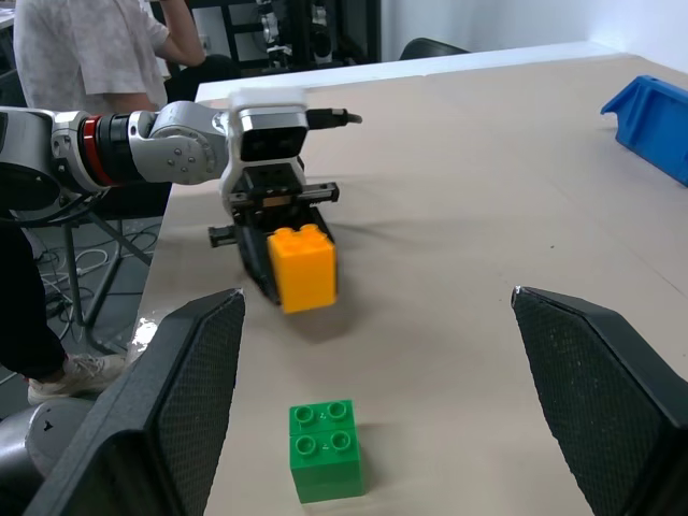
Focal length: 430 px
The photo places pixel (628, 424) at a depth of 6.4 cm.
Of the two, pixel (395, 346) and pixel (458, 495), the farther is pixel (395, 346).
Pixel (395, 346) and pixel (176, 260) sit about 20.7 cm from each other.
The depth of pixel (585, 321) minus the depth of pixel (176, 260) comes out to -29.5 cm.
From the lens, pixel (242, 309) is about 10.0 cm away.
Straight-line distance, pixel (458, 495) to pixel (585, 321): 16.3 cm.
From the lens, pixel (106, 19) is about 87.5 cm away.
